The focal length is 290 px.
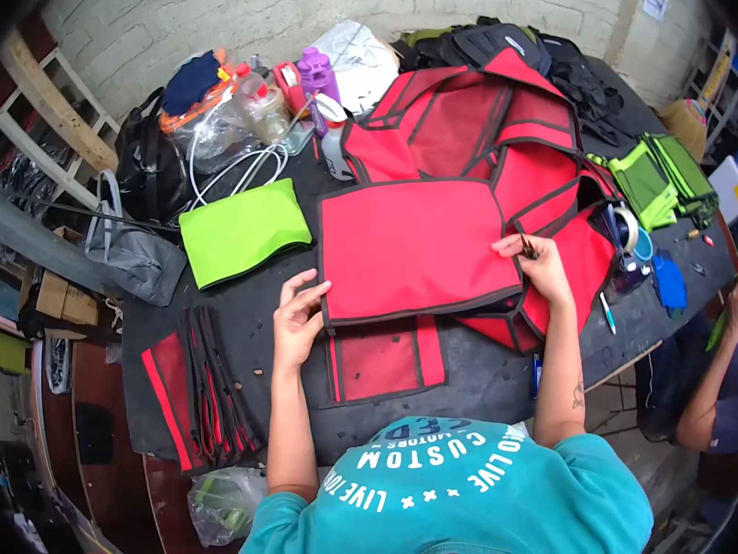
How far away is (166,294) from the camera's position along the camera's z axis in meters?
0.510

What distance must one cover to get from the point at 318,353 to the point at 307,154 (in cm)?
45.8

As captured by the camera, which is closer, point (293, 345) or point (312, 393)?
point (293, 345)

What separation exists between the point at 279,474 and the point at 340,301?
0.269 m

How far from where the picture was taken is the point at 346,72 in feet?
1.988

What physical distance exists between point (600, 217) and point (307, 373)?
62.3cm

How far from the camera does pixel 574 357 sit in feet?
1.015

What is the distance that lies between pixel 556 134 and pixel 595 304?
335mm

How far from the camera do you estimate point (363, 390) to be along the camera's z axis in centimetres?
43.5

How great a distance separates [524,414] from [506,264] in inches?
10.69

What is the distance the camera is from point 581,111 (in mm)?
572

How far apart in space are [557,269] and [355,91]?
61.6 centimetres

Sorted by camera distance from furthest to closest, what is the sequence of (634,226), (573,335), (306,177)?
(306,177) > (634,226) > (573,335)

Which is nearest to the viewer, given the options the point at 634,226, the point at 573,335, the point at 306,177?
the point at 573,335

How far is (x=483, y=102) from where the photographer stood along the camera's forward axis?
43.9cm

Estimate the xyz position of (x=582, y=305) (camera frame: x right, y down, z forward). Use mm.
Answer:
(405, 54, 424)

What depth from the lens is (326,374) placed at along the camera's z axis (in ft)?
1.472

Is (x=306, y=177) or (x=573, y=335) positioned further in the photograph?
(x=306, y=177)

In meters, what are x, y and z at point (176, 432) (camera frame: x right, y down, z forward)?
(-0.377, 0.303, 0.397)

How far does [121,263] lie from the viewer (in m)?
0.395

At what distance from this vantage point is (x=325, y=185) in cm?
58.4

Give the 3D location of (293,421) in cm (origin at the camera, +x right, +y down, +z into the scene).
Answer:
(-10.8, 20.5, 35.6)
